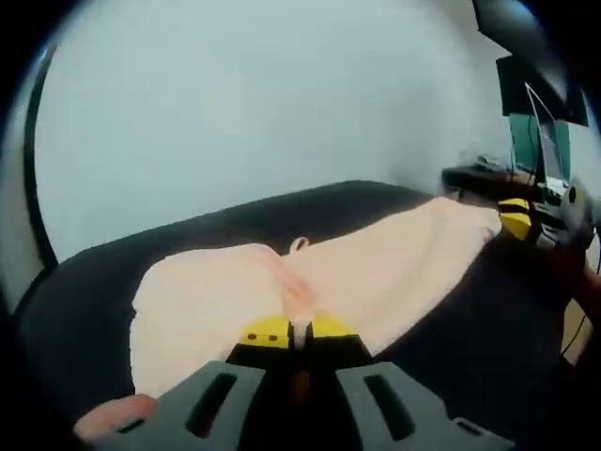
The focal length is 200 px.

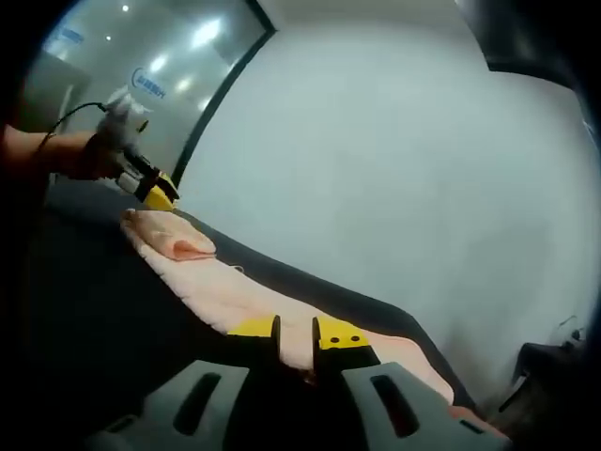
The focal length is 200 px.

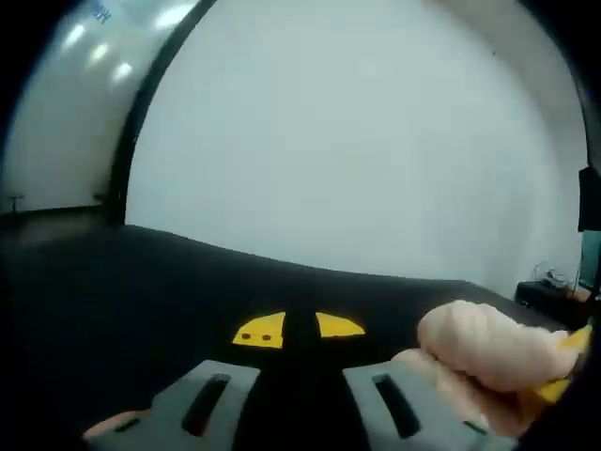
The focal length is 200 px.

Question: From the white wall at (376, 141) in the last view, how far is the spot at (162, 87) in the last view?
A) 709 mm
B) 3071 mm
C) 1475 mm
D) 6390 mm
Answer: A

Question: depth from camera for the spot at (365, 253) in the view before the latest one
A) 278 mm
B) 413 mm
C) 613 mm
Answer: C

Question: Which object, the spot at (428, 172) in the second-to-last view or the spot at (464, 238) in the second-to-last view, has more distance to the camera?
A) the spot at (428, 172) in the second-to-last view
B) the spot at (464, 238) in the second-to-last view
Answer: A

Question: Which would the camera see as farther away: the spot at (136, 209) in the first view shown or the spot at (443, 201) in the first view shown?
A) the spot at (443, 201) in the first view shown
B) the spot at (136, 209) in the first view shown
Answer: B

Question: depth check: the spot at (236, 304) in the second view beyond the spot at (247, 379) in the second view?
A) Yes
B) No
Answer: A

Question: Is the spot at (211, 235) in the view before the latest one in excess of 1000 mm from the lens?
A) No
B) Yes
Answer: A

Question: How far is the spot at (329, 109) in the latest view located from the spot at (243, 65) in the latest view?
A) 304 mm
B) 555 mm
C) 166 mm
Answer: A

